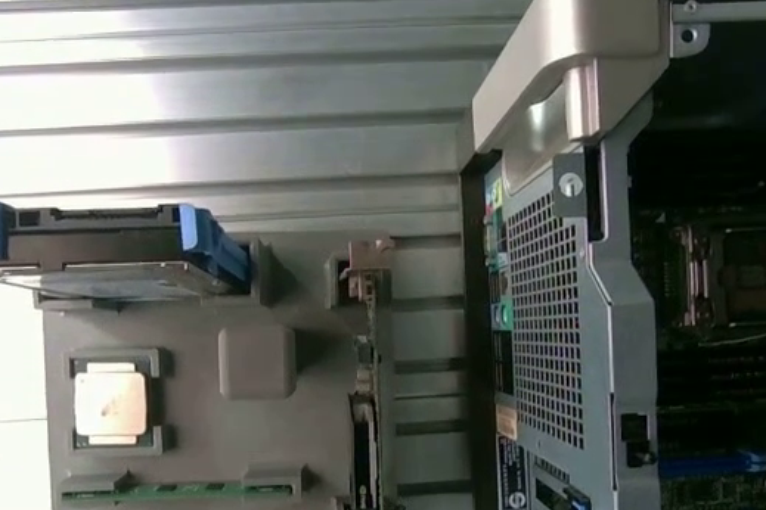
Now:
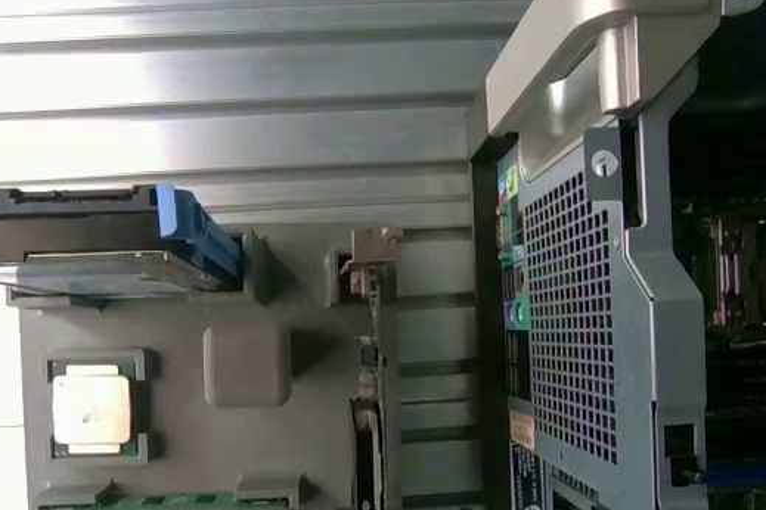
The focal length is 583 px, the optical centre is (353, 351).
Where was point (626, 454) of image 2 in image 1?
[591, 440]
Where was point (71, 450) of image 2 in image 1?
[91, 441]
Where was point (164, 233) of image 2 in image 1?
[186, 247]
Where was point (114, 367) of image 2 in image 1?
[131, 365]
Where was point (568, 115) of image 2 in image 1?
[547, 134]
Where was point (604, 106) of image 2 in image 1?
[570, 135]
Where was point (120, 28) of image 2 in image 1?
[135, 51]
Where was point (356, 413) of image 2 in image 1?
[354, 406]
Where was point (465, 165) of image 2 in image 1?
[455, 178]
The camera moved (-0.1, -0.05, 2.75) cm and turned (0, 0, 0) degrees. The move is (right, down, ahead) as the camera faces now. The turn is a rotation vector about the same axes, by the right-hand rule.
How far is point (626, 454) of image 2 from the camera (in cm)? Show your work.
Same point in image 1: (591, 440)
Lens distortion: small
With the camera's turn undone = (591, 440) rotated by (0, 0, 0) degrees = (591, 440)
Parallax in x = 591 - 626 = -35 px
Pixels from centre = 591 - 353 = 238 px
Depth = (focal length * move right - pixels from centre * move ahead) / parallax = (583 * (-0.1) - 238 * 2.75) / (-35) = (-58.3 - 654.5) / (-35) = -712.8 / (-35) = 20.4 cm
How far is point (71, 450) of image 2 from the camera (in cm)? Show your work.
Same point in image 1: (91, 441)
Lens distortion: small
With the camera's turn undone = (91, 441) rotated by (0, 0, 0) degrees = (91, 441)
Parallax in x = 91 - 71 = 20 px
Pixels from centre = 91 - 353 = -262 px
Depth = (focal length * move right - pixels from centre * move ahead) / parallax = (583 * (-0.1) - (-262) * 2.75) / 20 = (-58.3 - (-720.5)) / 20 = 662.2 / 20 = 33.1 cm
